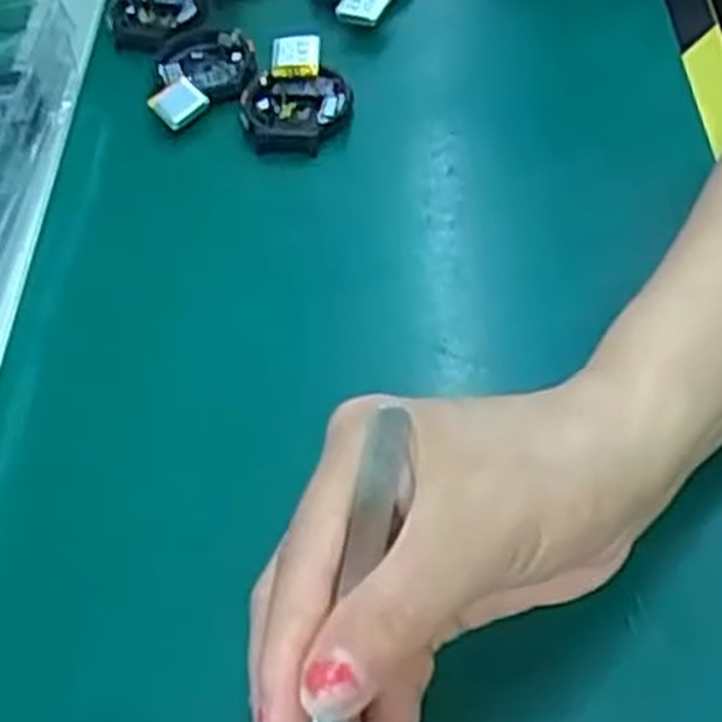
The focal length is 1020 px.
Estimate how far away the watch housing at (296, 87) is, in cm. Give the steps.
Endpoints: (296, 34), (296, 153)
Actual size ≈ 5.4 cm
Size in pixels = 153 − 34 = 119 px
Distance from the camera = focal length × actual size ÷ size in pixels = 1020 × 5.4 ÷ 119 = 46.3 cm
